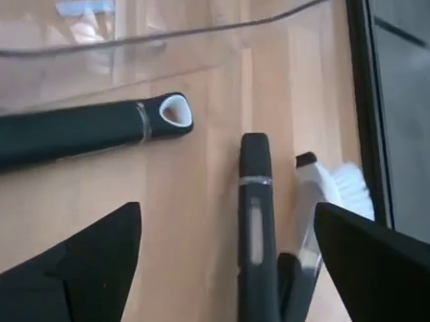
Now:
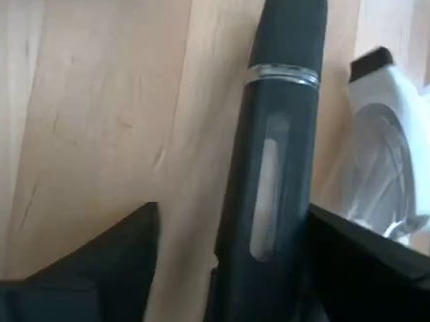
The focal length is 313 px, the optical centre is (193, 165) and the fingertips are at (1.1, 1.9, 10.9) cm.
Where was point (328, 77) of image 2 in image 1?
[283, 167]
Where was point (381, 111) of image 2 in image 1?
[312, 185]
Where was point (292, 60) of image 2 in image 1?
[256, 174]
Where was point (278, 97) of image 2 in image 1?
[252, 192]
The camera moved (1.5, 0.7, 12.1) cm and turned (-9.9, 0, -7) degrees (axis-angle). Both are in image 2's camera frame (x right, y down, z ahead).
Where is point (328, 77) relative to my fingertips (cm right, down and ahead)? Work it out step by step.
In image 1: (283, 167)
Lens distortion: small
Corrected for the turn = (283, 167) rotated by (9.9, 0, 7) degrees = (286, 124)
Disparity in y = 124 - 77 = 47 px
Pixels from centre = 124 - 165 = -41 px
Depth = (focal length * move down - pixels from centre * move ahead) / disparity = (313 * 0.7 - (-41) * 12.1) / 47 = (219.1 - (-496.1)) / 47 = 715.2 / 47 = 15.2 cm
Right of the camera = (x - centre x) * depth / focal length = (328 - 193) * 15.2 / 313 = 6.6 cm
Down from the camera = (y - centre y) * depth / focal length = (77 - 165) * 15.2 / 313 = -4.3 cm
Offset = (right, down, depth) - fingertips = (6.6, -4.3, 15.2) - (1.1, 1.9, 10.9) = (5.5, -6.2, 4.3) cm
Between the fingers? no
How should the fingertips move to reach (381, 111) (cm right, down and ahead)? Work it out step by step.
In image 1: (312, 185)
Lens distortion: small
Corrected for the turn = (312, 185) rotated by (9.9, 0, 7) degrees = (312, 145)
Disparity in x = 312 - 381 = -69 px
Pixels from centre = 312 - 193 = 119 px
Depth = (focal length * move right - pixels from centre * move ahead) / disparity = (313 * 1.5 - 119 * 12.1) / (-69) = (469.5 - 1439.9) / (-69) = -970.4 / (-69) = 14.1 cm
Right of the camera = (x - centre x) * depth / focal length = (381 - 193) * 14.1 / 313 = 8.5 cm
Down from the camera = (y - centre y) * depth / focal length = (111 - 165) * 14.1 / 313 = -2.4 cm
Offset = (right, down, depth) - fingertips = (8.5, -2.4, 14.1) - (1.1, 1.9, 10.9) = (7.4, -4.3, 3.2) cm
Between the fingers? no
